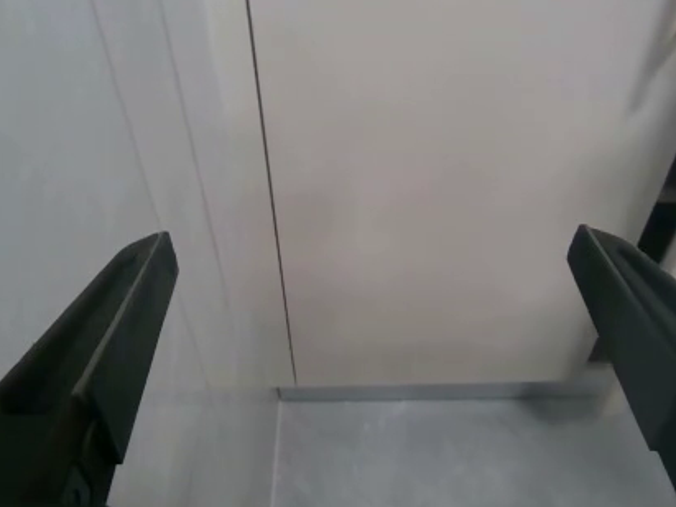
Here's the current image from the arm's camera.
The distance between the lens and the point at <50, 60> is 20 centimeters.
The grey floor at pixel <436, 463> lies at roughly 77 centimeters from the camera.
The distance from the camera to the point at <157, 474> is 30 centimeters.
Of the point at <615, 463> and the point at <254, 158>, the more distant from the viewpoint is the point at <615, 463>.
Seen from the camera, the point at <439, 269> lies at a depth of 61 centimeters.
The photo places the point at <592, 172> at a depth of 53 centimeters.
